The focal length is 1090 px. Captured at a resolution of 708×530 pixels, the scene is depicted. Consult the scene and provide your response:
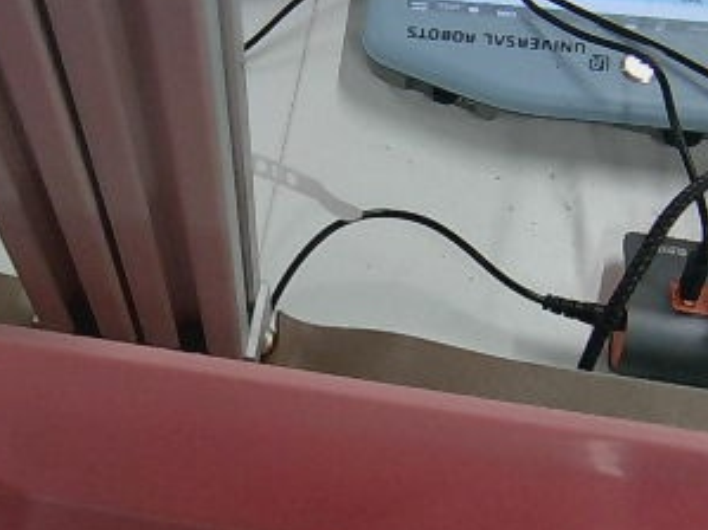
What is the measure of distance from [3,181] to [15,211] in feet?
0.04

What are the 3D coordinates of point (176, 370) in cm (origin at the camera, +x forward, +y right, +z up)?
(23.7, -3.9, -2.3)

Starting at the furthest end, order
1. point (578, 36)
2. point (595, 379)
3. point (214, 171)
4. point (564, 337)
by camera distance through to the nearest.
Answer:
point (578, 36) > point (564, 337) > point (595, 379) > point (214, 171)

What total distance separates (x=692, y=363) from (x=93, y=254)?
264mm

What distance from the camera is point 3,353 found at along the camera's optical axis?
0.24m

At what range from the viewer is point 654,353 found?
44.4cm

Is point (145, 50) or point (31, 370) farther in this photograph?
point (31, 370)

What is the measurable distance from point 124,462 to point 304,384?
0.254 ft

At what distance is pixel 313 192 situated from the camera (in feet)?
1.67

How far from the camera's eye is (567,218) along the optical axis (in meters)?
0.51

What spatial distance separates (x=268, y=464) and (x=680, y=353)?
0.744 feet

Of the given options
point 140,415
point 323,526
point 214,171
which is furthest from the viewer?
point 323,526

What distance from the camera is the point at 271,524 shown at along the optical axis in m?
0.31

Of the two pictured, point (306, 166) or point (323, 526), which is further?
point (306, 166)

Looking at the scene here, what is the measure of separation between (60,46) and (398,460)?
12.1cm

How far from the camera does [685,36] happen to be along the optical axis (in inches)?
20.40

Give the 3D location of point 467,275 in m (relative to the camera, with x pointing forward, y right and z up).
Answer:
(0.491, 0.050, -0.005)

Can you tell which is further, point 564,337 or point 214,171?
point 564,337

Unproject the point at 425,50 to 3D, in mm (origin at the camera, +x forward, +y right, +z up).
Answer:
(512, 32, 97)

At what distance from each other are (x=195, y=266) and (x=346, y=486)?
2.69 inches

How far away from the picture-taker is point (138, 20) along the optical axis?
200mm

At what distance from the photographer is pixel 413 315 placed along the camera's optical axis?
48.1cm

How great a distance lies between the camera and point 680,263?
0.47m
